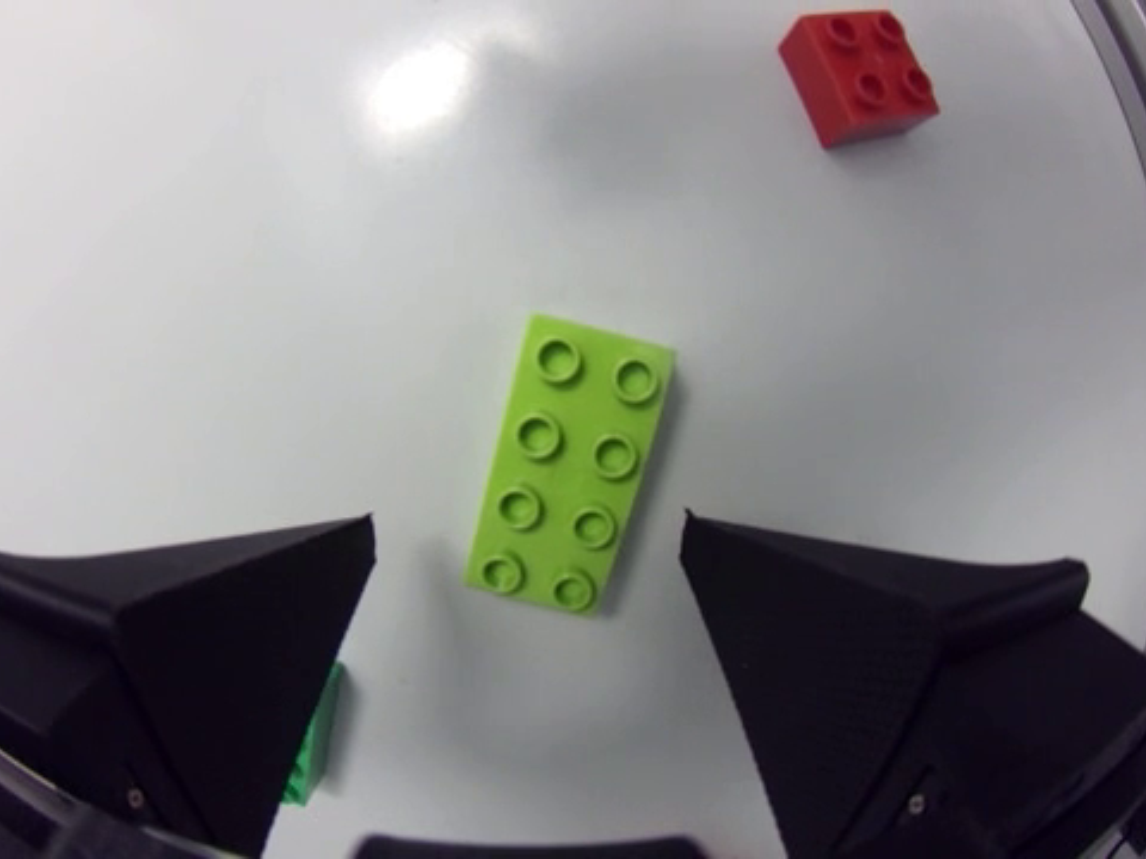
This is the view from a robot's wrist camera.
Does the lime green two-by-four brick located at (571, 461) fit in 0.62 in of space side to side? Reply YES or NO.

NO

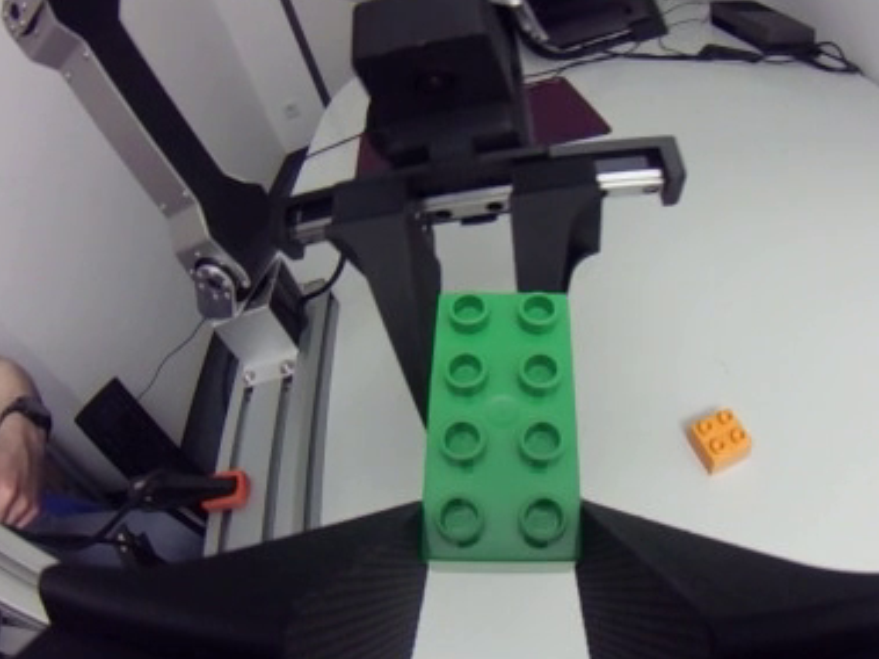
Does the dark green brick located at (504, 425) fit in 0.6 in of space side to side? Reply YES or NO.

NO

